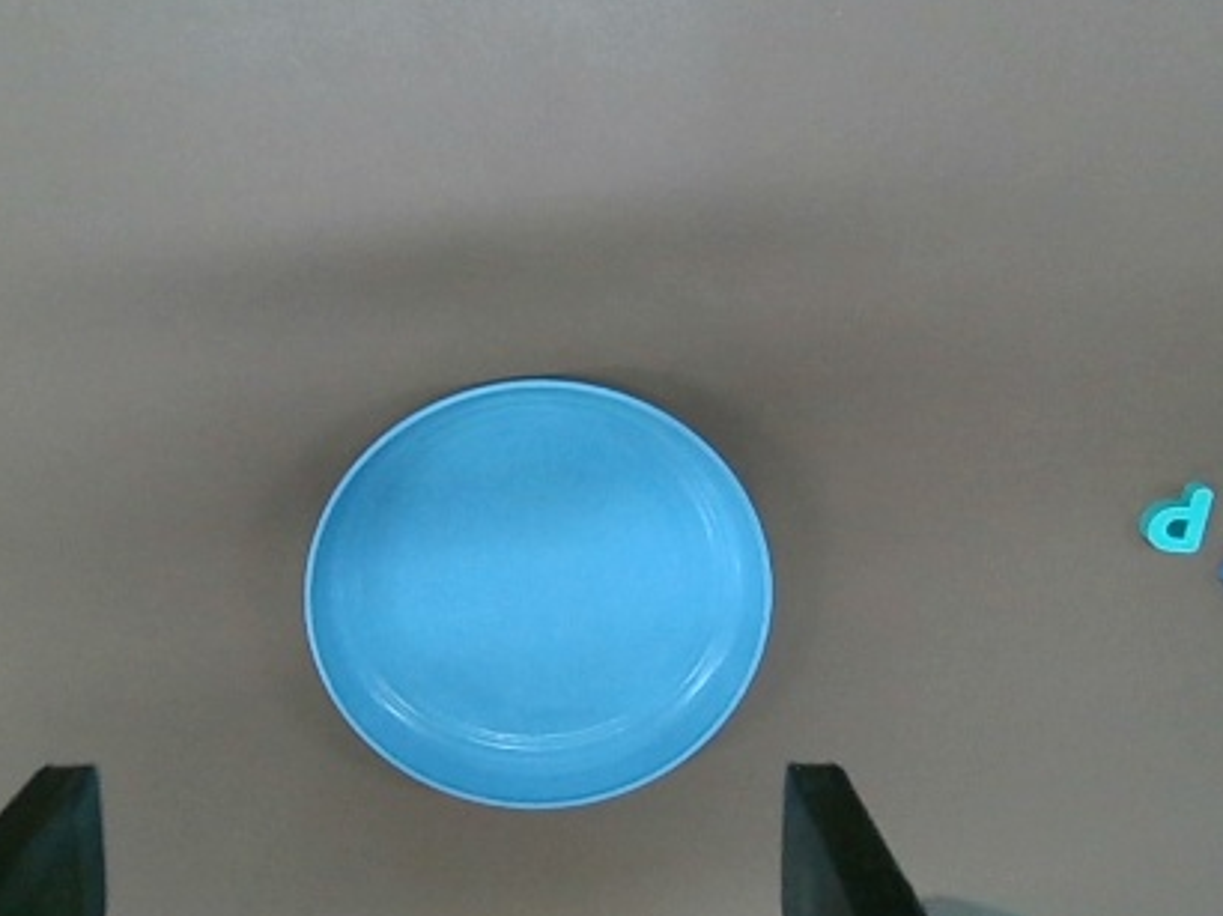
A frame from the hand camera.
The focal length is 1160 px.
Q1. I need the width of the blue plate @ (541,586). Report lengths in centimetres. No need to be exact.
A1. 20 cm

